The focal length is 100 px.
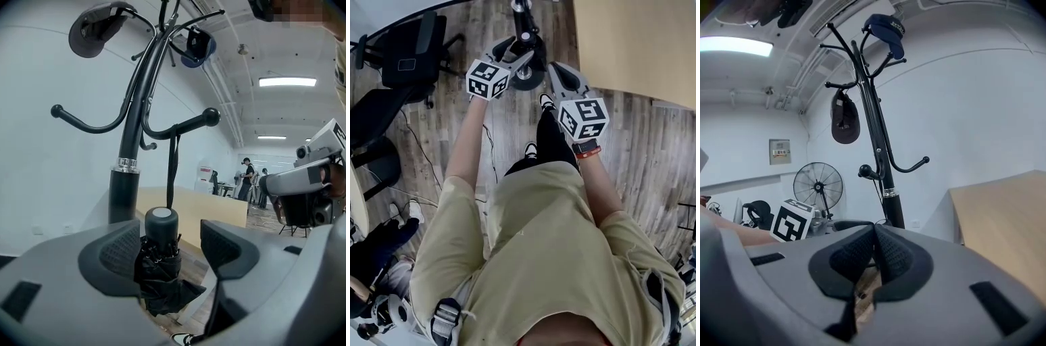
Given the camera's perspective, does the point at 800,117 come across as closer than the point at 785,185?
No

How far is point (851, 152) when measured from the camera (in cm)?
157.3

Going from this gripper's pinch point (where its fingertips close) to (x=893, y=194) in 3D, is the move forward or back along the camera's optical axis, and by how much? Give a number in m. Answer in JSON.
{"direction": "forward", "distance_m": 0.182}

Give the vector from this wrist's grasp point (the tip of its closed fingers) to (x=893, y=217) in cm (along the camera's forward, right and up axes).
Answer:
(17.7, 6.5, -7.9)

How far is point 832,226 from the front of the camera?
0.192m

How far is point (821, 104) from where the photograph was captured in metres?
1.951

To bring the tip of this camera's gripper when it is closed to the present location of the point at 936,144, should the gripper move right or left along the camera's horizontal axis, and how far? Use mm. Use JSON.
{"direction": "right", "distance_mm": 646}

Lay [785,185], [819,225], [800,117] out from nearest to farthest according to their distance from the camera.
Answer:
1. [819,225]
2. [785,185]
3. [800,117]

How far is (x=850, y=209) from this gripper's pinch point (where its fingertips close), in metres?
1.774

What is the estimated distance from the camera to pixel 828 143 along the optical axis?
188.6cm

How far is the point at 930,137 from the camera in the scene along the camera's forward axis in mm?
936

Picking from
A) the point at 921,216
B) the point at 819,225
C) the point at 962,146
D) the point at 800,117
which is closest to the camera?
the point at 819,225

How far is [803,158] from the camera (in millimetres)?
2256

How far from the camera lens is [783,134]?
1.926 m

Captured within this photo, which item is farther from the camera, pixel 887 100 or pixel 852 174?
pixel 852 174

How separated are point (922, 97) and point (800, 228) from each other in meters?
1.366

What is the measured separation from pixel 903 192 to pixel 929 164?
1.437 ft

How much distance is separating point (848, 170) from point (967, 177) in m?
1.558

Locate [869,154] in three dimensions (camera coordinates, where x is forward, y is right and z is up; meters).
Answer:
(1.390, -0.051, 0.256)

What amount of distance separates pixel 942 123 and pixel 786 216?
1.238 metres

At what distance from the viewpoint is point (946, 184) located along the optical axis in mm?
900

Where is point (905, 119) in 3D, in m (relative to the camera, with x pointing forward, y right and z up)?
(1.046, 0.367, 0.597)

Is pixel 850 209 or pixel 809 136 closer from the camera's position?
pixel 850 209

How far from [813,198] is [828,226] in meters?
1.785

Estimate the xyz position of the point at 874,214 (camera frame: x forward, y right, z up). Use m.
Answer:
(1.464, 0.015, -0.622)

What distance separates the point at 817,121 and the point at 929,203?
8.831ft

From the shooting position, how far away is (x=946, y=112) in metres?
0.803
